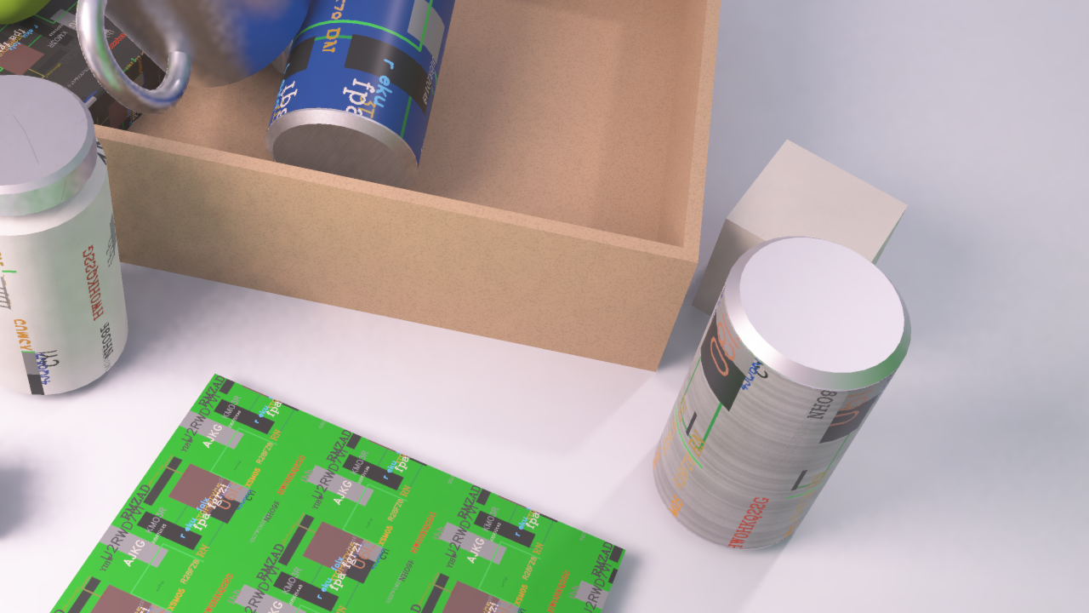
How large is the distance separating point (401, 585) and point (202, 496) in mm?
82

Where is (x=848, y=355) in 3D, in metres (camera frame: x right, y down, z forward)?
(0.101, 0.016, 0.461)

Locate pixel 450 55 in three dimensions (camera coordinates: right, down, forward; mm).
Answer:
(-47, -125, 693)

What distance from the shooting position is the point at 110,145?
1.745 feet

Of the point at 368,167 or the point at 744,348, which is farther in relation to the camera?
the point at 368,167

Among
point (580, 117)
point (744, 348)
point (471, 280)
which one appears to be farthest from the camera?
point (580, 117)

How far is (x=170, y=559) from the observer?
50.1 cm

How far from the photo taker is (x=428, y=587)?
0.510 meters

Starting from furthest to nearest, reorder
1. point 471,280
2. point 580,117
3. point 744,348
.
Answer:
point 580,117 → point 471,280 → point 744,348

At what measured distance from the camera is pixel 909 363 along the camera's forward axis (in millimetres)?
622

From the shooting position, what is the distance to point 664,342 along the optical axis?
0.581 meters

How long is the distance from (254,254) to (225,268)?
0.019 metres

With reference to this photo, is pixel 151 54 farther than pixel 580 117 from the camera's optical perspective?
No

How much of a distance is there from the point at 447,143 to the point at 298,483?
199mm

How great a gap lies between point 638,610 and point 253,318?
0.200 m

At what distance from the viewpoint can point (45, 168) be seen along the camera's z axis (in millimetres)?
456

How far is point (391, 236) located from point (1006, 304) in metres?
0.298

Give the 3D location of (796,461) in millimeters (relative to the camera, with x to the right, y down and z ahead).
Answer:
(90, 55, 493)

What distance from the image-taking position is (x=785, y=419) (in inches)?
18.63

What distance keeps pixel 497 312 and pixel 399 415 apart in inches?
2.34

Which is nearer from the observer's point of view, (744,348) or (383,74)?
(744,348)

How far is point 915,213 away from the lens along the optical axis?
2.235 feet

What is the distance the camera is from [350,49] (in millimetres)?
582
